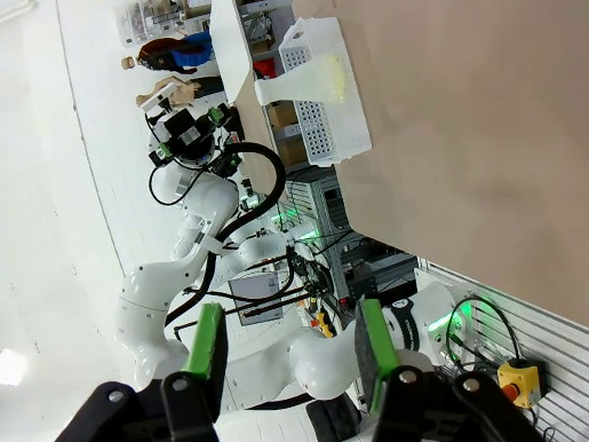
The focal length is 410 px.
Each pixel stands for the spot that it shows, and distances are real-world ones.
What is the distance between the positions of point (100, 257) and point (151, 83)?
185.0 centimetres

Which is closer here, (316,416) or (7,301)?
(316,416)

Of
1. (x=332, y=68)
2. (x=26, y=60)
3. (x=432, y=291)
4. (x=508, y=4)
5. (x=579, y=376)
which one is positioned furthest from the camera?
(x=26, y=60)

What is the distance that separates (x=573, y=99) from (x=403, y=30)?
0.987 ft

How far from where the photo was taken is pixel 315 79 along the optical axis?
2.521ft

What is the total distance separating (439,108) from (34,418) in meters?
4.71

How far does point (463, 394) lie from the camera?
3.75 inches

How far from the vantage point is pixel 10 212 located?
353.1 cm

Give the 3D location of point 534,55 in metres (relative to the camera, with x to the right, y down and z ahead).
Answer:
(0.237, -0.160, 0.338)

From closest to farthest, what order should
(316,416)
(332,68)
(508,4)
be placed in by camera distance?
(508,4) → (332,68) → (316,416)

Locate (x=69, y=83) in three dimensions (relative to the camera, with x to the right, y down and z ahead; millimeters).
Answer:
(-2283, -1407, 3643)

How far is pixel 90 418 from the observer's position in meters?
0.09

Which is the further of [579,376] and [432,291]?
[432,291]

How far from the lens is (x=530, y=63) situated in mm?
347

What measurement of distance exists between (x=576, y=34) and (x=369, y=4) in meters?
0.39

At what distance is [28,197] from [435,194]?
163.45 inches

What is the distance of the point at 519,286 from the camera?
0.47 meters

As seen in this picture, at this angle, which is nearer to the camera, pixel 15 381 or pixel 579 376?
pixel 579 376

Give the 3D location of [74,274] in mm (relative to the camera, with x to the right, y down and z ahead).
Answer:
(-2207, 544, 3771)

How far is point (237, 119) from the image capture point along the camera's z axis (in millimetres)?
2412

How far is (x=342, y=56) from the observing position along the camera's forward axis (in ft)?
2.43

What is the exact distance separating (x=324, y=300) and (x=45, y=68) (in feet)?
12.02

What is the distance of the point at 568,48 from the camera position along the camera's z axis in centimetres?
29.3
